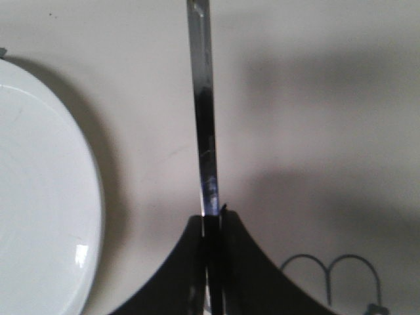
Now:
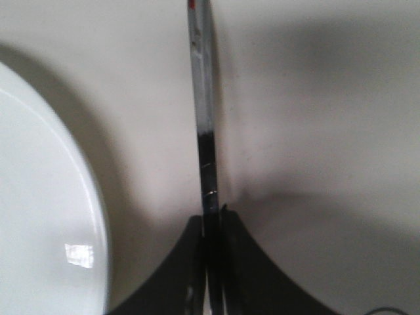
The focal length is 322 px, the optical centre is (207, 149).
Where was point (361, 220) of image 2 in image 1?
[283, 190]
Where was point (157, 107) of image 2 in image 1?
[141, 109]
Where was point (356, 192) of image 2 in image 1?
[281, 170]
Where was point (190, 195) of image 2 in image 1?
[163, 172]
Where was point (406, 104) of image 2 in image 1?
[316, 107]
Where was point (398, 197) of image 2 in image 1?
[310, 173]
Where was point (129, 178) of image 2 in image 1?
[120, 160]
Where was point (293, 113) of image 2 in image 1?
[238, 113]
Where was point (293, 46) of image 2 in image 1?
[238, 65]
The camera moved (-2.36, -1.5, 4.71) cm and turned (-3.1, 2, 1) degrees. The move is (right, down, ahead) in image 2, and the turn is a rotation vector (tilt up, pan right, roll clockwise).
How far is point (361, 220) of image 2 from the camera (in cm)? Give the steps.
Match in image 1: (283, 190)
Lens distortion: small
Corrected for the turn = (283, 190) rotated by (3.1, -2, -1) degrees = (271, 171)
Disparity in x = 271 - 361 = -90 px
Pixels from centre = 271 - 207 = 64 px
Depth = (focal length * move right - pixels from centre * move ahead) / disparity = (322 * (-2.36) - 64 * 4.71) / (-90) = (-759.92 - 301.44) / (-90) = -1061.36 / (-90) = 11.8 cm
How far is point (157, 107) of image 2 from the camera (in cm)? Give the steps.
Match in image 1: (141, 109)
Lens distortion: small
Corrected for the turn = (141, 109) rotated by (3.1, -2, -1) degrees = (128, 92)
Disparity in x = 128 - 157 = -29 px
Pixels from centre = 128 - 207 = -79 px
Depth = (focal length * move right - pixels from centre * move ahead) / disparity = (322 * (-2.36) - (-79) * 4.71) / (-29) = (-759.92 - (-372.09)) / (-29) = -387.83 / (-29) = 13.4 cm
